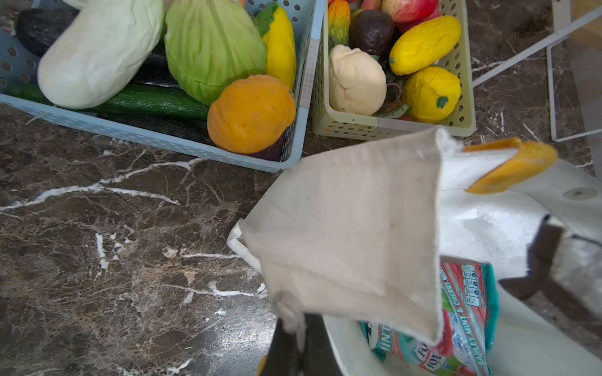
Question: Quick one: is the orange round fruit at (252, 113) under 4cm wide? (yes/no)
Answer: no

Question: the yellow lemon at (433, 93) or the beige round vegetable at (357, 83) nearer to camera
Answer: beige round vegetable

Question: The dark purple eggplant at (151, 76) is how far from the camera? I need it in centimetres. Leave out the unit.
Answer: 23.5

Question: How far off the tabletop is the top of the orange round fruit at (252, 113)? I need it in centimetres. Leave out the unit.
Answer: 11.9

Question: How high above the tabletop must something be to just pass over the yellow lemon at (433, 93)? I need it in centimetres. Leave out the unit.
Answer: 8.7

